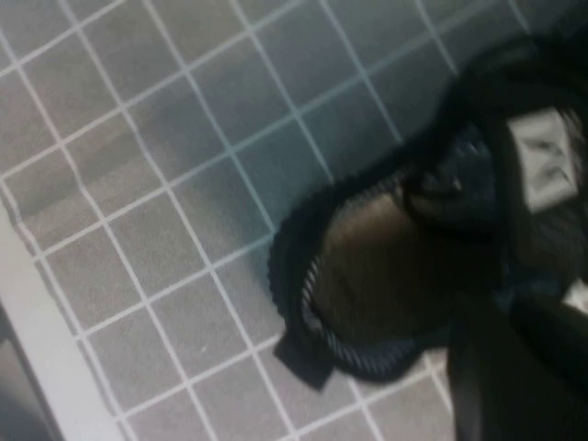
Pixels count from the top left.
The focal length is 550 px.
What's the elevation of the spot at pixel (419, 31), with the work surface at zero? About 0.000 metres
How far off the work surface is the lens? About 0.282 metres
